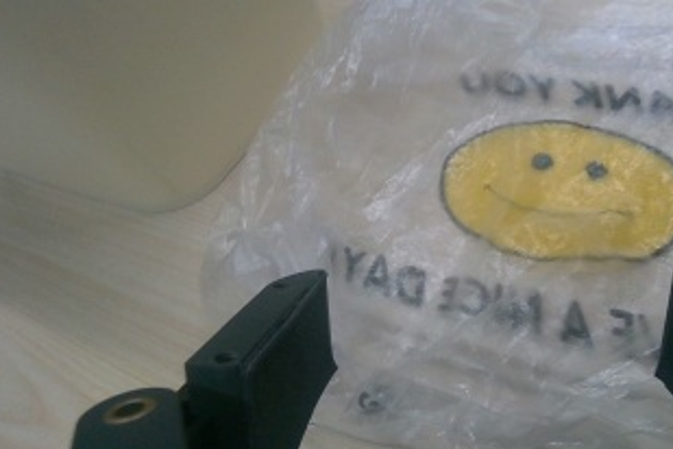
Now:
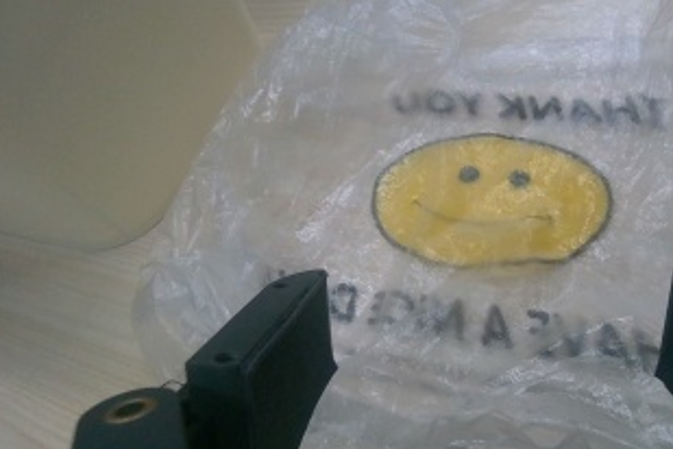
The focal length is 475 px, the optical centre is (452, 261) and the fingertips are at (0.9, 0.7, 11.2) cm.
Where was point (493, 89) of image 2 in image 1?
[571, 74]
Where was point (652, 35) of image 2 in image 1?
out of view
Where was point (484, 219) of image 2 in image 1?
[560, 209]
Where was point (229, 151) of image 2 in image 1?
[305, 120]
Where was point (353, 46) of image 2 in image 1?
[435, 19]
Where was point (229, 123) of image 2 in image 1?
[303, 90]
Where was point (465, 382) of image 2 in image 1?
[550, 380]
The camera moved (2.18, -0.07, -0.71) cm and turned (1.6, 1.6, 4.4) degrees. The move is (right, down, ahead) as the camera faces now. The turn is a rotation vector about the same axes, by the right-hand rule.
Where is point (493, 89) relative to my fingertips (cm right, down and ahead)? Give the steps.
Same point in image 1: (571, 74)
Lens distortion: small
Without the rotation = (571, 74) rotated by (-1.6, -1.6, -4.4) degrees = (542, 82)
Shift in x = 542 - 493 = 49 px
Pixels from centre = 542 - 452 = 90 px
Depth = (focal length * move right - pixels from centre * move ahead) / shift = (475 * 2.18 - 90 * (-0.71)) / 49 = (1035.5 - (-63.9)) / 49 = 1099.4 / 49 = 22.4 cm
Right of the camera = (x - centre x) * depth / focal length = (493 - 452) * 22.4 / 475 = 1.9 cm
Down from the camera = (y - centre y) * depth / focal length = (89 - 261) * 22.4 / 475 = -8.1 cm
From the fingertips = (right, down, depth) - fingertips = (1.9, -8.1, 22.4) - (0.9, 0.7, 11.2) = (1.0, -8.8, 11.2) cm
Is that point where the fingertips would close? no
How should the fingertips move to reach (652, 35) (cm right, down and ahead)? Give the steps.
Same point in image 1: out of view, so can't triangulate
Depth ~ 22.4 cm
Right of the camera = (x - centre x) * depth / focal length = (652 - 452) * 22.4 / 475 = 9.4 cm
Down from the camera = (y - centre y) * depth / focal length = (35 - 261) * 22.4 / 475 = -10.7 cm
From the fingertips = (right, down, depth) - fingertips = (9.4, -10.7, 22.4) - (0.9, 0.7, 11.2) = (8.5, -11.4, 11.2) cm
Is that point where the fingertips would close? no
